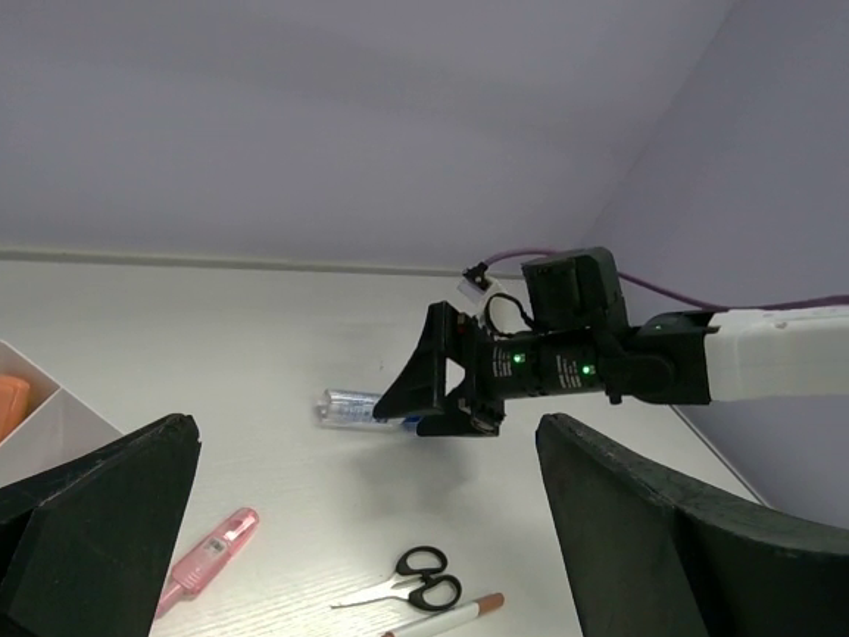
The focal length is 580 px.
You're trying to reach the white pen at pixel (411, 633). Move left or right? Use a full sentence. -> Aligning the TCP with the white pen at pixel (411, 633) requires a shift to the right.
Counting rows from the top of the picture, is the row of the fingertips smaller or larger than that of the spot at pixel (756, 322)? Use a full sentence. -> The row number is larger for the fingertips.
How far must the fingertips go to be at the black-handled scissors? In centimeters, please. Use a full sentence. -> The distance separating the black-handled scissors from the fingertips is 38.7 cm.
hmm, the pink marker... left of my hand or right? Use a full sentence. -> To line up with the pink marker, the gripper must shift left.
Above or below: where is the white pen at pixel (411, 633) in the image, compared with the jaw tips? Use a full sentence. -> In the image, the white pen at pixel (411, 633) is below the jaw tips.
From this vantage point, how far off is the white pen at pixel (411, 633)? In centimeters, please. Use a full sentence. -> The camera is separated from the white pen at pixel (411, 633) by 45.7 cm.
